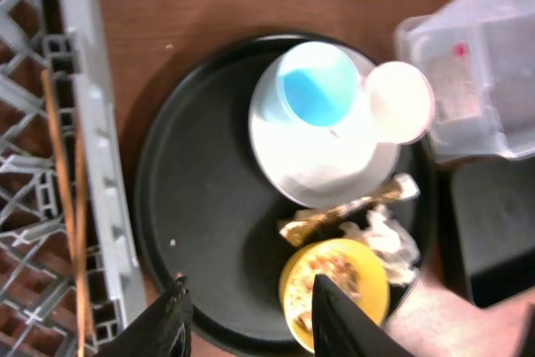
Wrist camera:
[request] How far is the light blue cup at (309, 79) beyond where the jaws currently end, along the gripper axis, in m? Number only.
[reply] 0.275
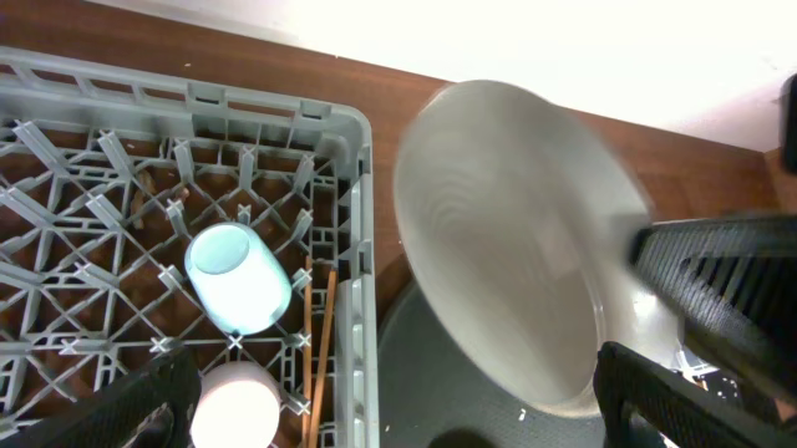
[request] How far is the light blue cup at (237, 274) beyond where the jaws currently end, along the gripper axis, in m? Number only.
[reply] 0.183
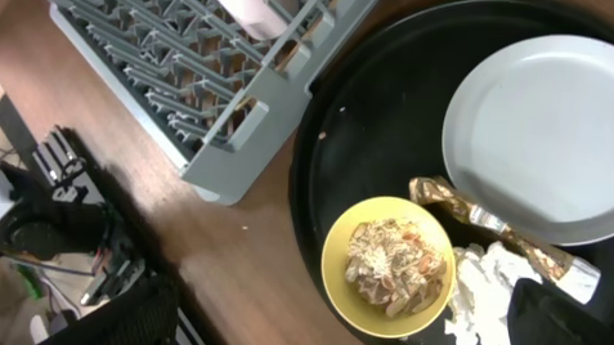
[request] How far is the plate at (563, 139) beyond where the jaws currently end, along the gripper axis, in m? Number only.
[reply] 0.273
